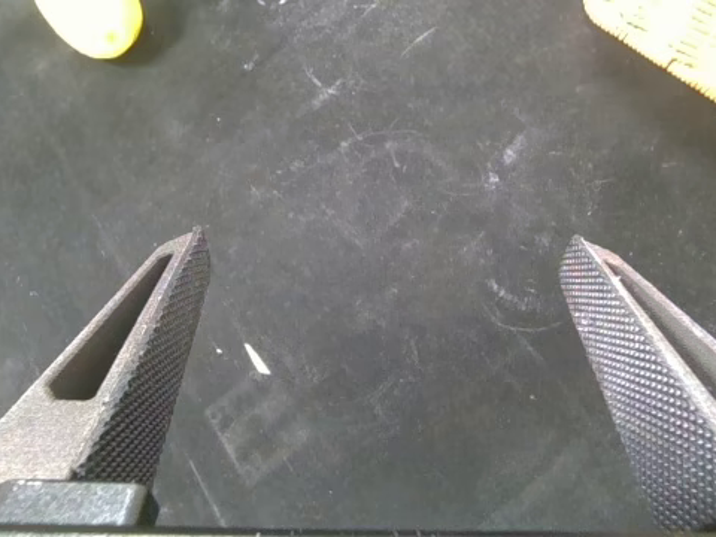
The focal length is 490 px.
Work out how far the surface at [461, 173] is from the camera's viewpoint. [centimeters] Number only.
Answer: 26.8
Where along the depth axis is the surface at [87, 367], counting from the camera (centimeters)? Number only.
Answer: 9.4
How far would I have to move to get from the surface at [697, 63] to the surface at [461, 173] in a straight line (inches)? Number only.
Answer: 4.8
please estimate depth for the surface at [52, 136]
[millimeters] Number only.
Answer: 357
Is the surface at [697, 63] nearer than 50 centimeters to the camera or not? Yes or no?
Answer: yes
